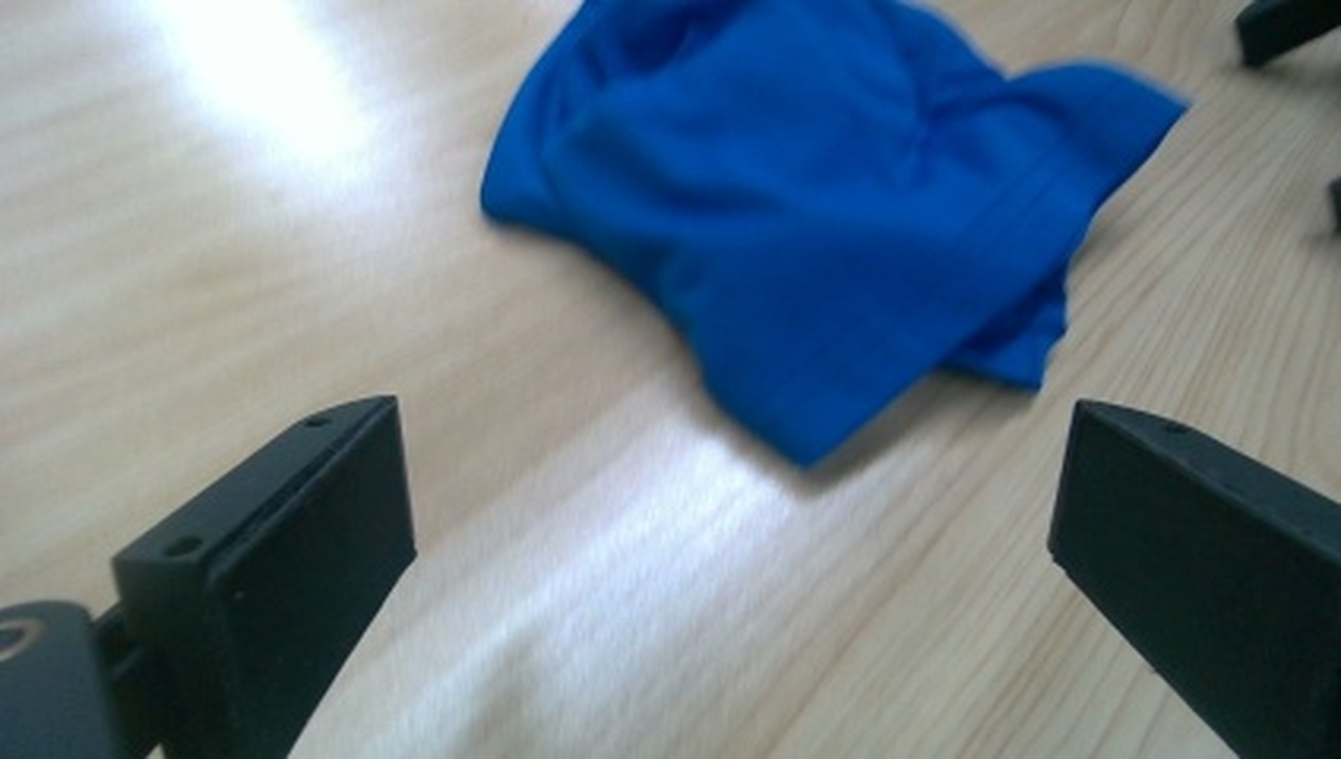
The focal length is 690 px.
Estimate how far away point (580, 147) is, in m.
0.183
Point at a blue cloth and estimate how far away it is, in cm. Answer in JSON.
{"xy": [836, 188], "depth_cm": 17.0}
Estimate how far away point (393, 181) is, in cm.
20.8
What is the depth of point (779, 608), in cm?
14.0
